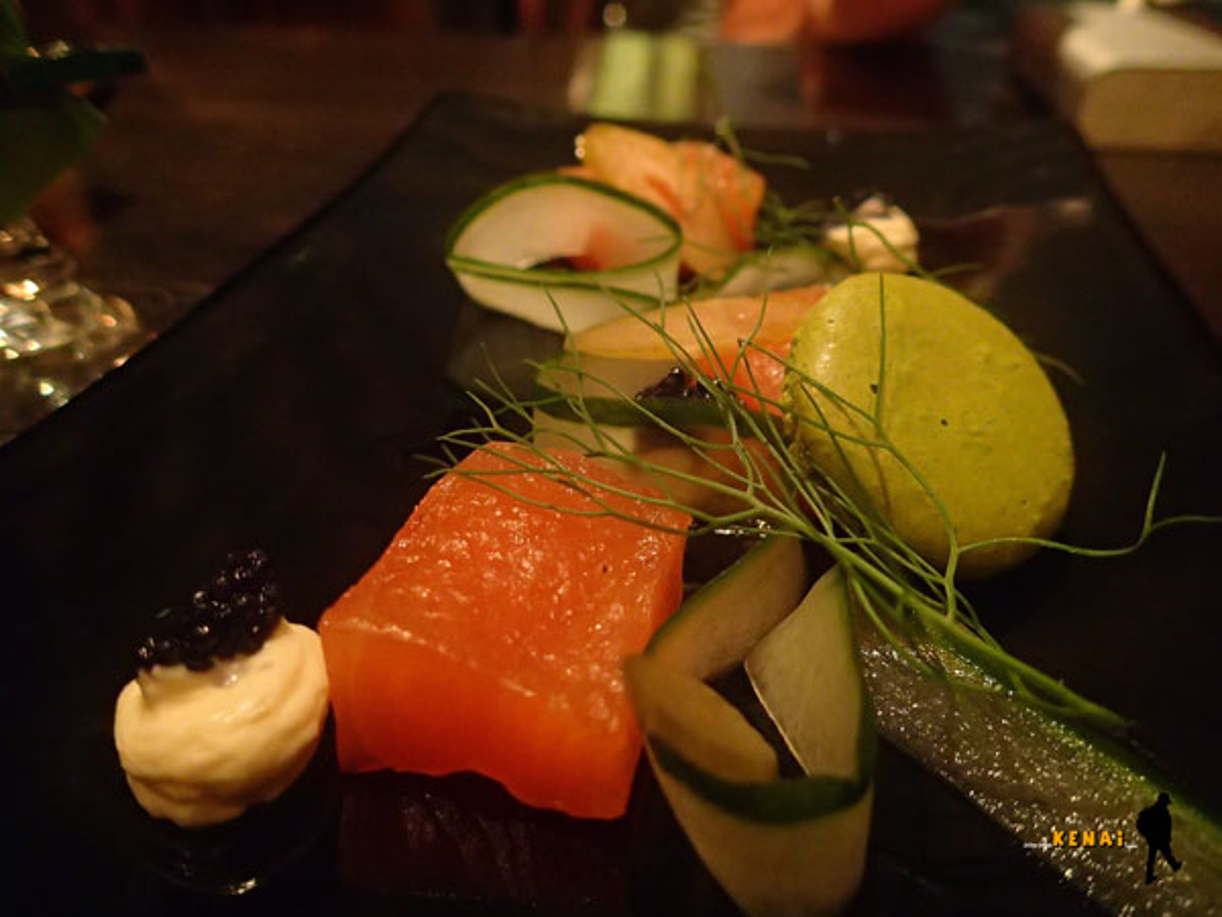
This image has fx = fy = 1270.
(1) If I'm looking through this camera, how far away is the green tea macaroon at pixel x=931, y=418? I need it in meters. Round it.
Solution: 0.15 m.
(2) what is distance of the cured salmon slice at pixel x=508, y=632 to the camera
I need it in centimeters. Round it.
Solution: I'd say 13 cm.
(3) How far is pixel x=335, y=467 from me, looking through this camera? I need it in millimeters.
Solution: 165 mm.
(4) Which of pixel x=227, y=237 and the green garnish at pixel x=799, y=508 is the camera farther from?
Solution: Pixel x=227, y=237 is the farther one.
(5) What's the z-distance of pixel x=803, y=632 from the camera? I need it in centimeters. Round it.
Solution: That's 13 cm.
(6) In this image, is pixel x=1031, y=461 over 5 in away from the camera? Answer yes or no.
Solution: yes
